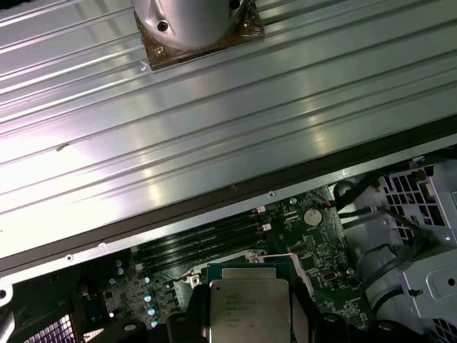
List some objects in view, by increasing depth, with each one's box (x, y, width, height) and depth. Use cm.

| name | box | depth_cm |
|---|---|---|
| black cable | [363, 237, 66, 51] | 25.5 |
| black cable | [379, 208, 44, 28] | 28.3 |
| black cable | [373, 287, 31, 27] | 31.9 |
| green computer motherboard | [84, 187, 288, 142] | 32.1 |
| black cable | [336, 171, 47, 40] | 33.7 |
| black cable | [338, 207, 38, 12] | 34.0 |
| silver metal computer case | [0, 0, 457, 304] | 37.2 |

